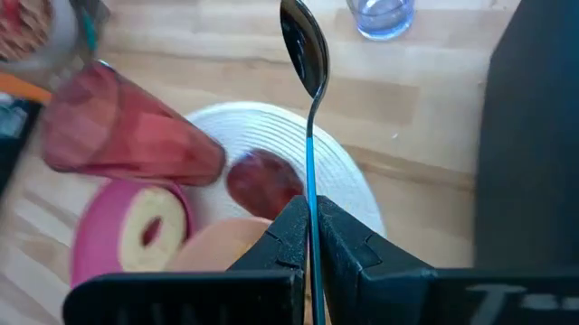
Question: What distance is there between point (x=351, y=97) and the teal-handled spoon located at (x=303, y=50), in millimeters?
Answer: Close to 192 millimeters.

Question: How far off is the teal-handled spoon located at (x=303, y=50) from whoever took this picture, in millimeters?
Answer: The teal-handled spoon located at (x=303, y=50) sits about 133 millimeters away.

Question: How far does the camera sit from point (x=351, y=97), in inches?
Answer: I'd say 12.4 inches.

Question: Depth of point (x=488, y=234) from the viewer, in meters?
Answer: Around 0.203 meters.

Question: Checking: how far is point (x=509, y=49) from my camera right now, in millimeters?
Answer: I'd estimate 206 millimeters.

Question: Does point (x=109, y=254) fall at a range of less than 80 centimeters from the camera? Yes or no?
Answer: yes

